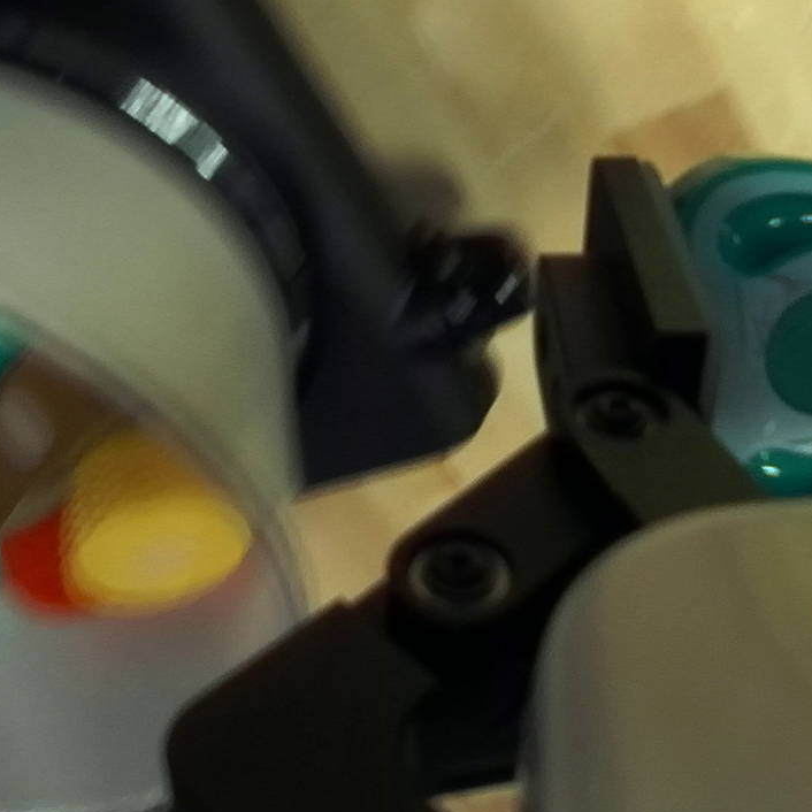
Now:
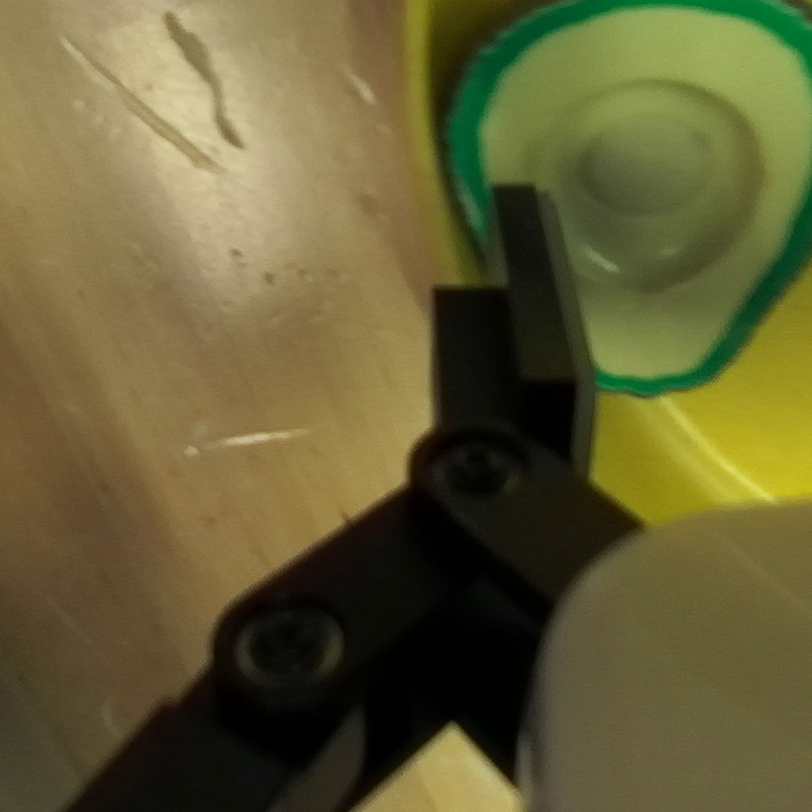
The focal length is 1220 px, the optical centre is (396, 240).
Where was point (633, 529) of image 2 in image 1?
on the gripper
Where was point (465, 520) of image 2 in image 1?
on the gripper
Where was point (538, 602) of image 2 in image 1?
on the gripper
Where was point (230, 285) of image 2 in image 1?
out of view
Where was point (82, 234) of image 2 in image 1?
out of view
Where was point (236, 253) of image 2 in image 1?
out of view
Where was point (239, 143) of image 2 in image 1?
out of view
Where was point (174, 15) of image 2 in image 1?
out of view
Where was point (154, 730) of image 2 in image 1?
on the gripper
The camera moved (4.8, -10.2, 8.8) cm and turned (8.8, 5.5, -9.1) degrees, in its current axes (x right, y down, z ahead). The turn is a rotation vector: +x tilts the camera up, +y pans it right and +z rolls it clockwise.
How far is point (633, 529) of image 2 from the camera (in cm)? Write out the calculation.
Same point in image 1: it moves with the camera, so can't triangulate
Estimated depth ≈ 9.5 cm
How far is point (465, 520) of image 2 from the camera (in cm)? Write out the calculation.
Same point in image 1: it moves with the camera, so can't triangulate
Estimated depth ≈ 9.7 cm
